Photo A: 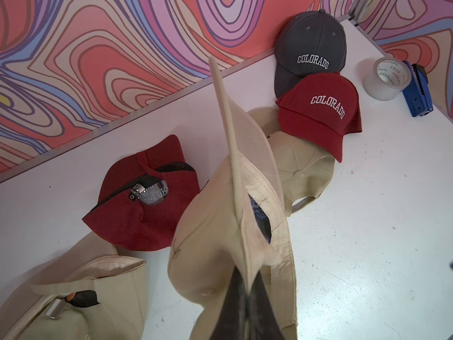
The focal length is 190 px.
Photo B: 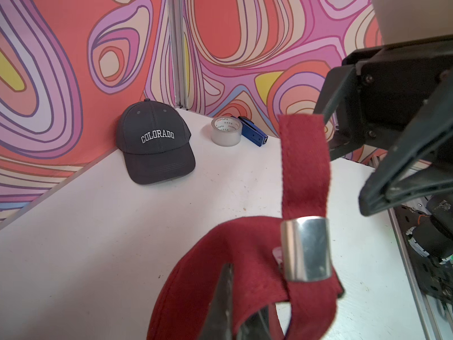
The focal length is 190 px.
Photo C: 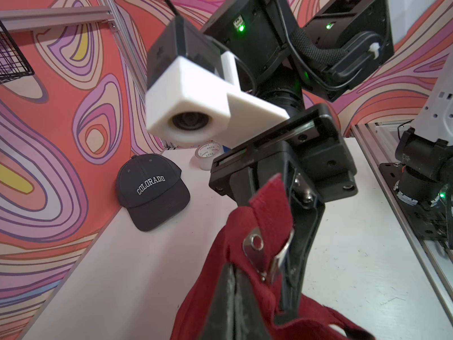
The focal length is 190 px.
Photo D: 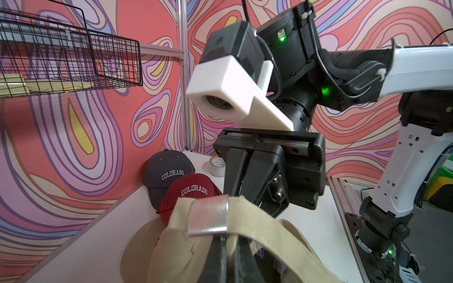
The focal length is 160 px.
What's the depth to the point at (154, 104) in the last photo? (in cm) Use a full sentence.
The camera is separated from the point at (154, 104) in the last photo by 66.3 centimeters.

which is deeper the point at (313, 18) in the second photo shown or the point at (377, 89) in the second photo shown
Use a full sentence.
As for the point at (313, 18) in the second photo shown and the point at (377, 89) in the second photo shown, the farther away is the point at (313, 18) in the second photo shown.

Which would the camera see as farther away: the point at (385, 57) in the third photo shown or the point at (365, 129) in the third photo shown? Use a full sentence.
Ranking the point at (385, 57) in the third photo shown and the point at (365, 129) in the third photo shown by depth, the farther comes out as the point at (365, 129) in the third photo shown.

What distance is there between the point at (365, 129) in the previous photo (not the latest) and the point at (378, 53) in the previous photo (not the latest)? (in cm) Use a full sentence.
From the point at (365, 129) in the previous photo (not the latest) to the point at (378, 53) in the previous photo (not the latest) it is 53.8 centimeters.

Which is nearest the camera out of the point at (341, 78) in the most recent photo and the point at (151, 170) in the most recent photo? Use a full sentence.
Out of the point at (341, 78) in the most recent photo and the point at (151, 170) in the most recent photo, closest to the camera is the point at (341, 78) in the most recent photo.

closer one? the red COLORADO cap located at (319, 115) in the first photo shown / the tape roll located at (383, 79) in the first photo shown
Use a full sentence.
The red COLORADO cap located at (319, 115) in the first photo shown and the tape roll located at (383, 79) in the first photo shown differ in depth, and the closer of them is the red COLORADO cap.

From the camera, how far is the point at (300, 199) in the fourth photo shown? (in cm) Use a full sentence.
From the lens, the point at (300, 199) in the fourth photo shown is about 15.5 centimeters away.

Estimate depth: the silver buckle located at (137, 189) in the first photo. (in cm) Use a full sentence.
The silver buckle located at (137, 189) in the first photo lies at roughly 39.4 centimeters from the camera.

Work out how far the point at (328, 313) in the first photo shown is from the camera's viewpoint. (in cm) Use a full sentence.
Seen from the camera, the point at (328, 313) in the first photo shown lies at a depth of 34.3 centimeters.

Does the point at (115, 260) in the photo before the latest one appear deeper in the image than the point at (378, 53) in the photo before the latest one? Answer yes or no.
yes

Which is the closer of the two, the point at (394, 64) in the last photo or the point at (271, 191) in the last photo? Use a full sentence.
Looking at the point at (394, 64) in the last photo and the point at (271, 191) in the last photo, the camera sits closer to the point at (271, 191) in the last photo.

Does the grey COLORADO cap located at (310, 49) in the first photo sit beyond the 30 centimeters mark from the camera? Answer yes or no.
yes

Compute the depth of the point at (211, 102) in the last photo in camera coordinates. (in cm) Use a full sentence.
The range from the camera to the point at (211, 102) in the last photo is 10.9 centimeters.

